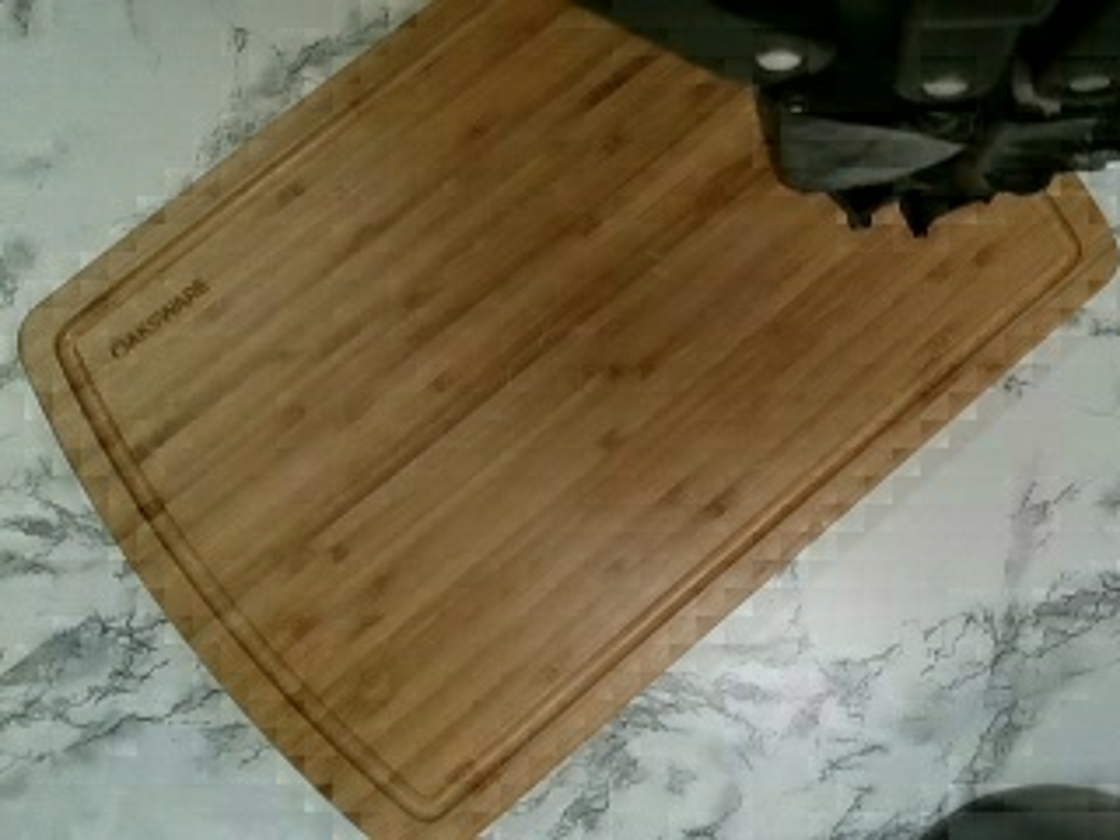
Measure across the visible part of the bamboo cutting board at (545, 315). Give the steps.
Physical span ≈ 29.1 cm
Opposite edges: (335, 77), (768, 569)
Apparent span = √((768 - 335)² + (569 - 77)²) = 655 px
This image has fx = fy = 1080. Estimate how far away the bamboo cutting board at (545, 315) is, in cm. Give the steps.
Depth = focal length × physical span / apparent span = 1080 × 29.1 / 655 = 48.0 cm
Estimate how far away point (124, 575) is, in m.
0.451
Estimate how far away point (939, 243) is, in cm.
47.2
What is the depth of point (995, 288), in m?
0.469
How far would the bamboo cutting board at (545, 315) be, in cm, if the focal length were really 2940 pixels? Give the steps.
Depth = focal length × physical span / apparent span = 2940 × 29.1 / 655 = 130.6 cm
